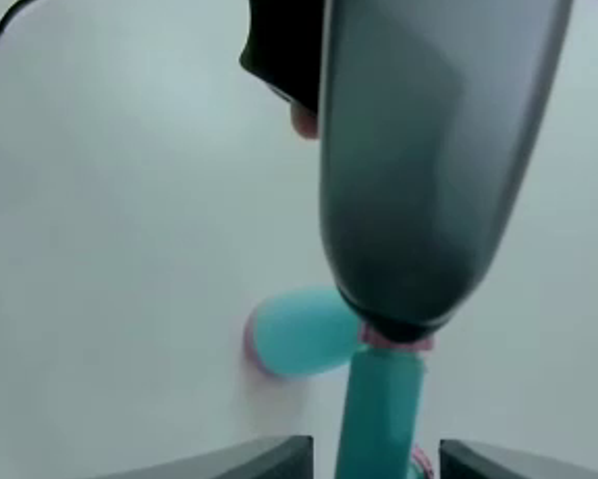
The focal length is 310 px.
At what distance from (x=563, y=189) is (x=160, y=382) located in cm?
138.0

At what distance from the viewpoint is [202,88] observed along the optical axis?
326 mm

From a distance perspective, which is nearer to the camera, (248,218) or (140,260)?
(140,260)

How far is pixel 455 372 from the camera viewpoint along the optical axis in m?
0.86

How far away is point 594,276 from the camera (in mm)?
727

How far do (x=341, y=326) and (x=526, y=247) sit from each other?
3.648 ft

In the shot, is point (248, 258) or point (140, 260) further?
point (248, 258)

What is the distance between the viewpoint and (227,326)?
27.2 centimetres

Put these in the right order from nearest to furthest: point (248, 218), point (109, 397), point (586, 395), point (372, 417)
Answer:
point (372, 417), point (109, 397), point (248, 218), point (586, 395)

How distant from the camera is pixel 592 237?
78.7cm

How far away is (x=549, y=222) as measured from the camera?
3.083 ft

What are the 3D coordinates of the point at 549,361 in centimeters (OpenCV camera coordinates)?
(73.8, 35.9, 70.0)

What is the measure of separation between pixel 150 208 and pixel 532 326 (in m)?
1.03

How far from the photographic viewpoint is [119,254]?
0.23 m

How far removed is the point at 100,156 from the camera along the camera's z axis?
0.24m

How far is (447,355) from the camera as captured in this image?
909 millimetres

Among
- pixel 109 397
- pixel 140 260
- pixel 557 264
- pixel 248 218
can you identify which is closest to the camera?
pixel 109 397

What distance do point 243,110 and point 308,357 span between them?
0.28 meters

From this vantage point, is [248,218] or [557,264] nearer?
[248,218]

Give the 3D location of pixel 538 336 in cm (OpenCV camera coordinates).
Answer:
(73.5, 29.4, 75.8)

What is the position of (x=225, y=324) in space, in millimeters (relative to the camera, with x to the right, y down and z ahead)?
(-66, 72, 271)

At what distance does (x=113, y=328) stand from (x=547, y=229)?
1.27 meters

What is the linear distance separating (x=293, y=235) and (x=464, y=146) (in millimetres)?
291
